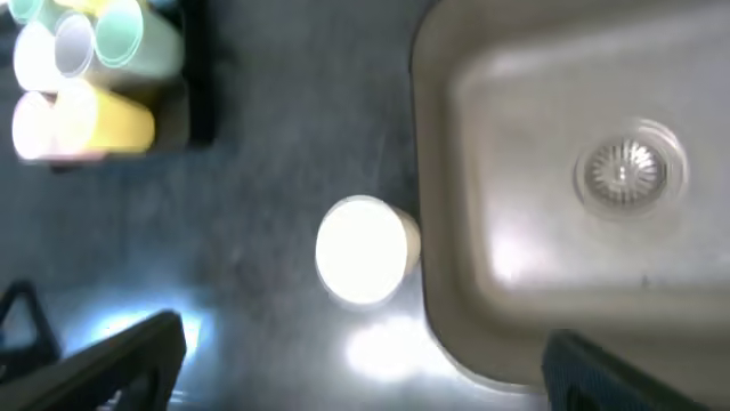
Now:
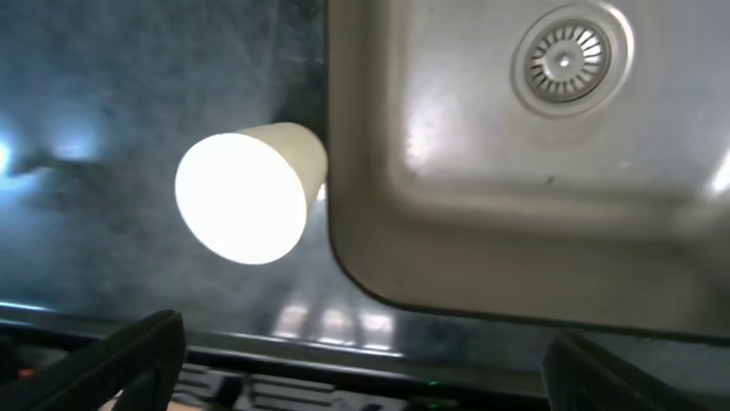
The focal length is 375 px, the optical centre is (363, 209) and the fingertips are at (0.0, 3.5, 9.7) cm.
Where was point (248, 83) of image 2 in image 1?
[362, 190]
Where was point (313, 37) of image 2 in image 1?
[407, 155]
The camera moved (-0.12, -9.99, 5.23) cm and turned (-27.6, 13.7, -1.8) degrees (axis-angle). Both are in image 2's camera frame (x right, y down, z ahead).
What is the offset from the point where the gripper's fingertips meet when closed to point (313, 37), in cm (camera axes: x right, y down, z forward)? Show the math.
In image 1: (407, 155)
Lens distortion: small
Without the rotation = (407, 155) rotated by (27.6, -13.7, 1.8) degrees = (320, -62)
Shift in y = -62 − 37 = -99 px
Pixels from centre = -62 − 209 = -271 px
Depth = (focal length × move down − pixels from centre × move ahead) ÷ shift = (375 × (-9.99) − (-271) × 5.23) ÷ (-99) = (-3746.25 − (-1417.33)) ÷ (-99) = -2328.92 ÷ (-99) = 23.5 cm
Right of the camera = (x − centre x) × depth ÷ focal length = (313 − 363) × 23.5 ÷ 375 = -3.1 cm
Down from the camera = (y − centre y) × depth ÷ focal length = (37 − 209) × 23.5 ÷ 375 = -10.8 cm
From the fingertips = (right, down, depth) − fingertips = (-3.1, -10.8, 23.5) − (0.0, 3.5, 9.7) = (-3.1, -14.3, 13.8) cm
Would the fingertips close on that exact spot? no
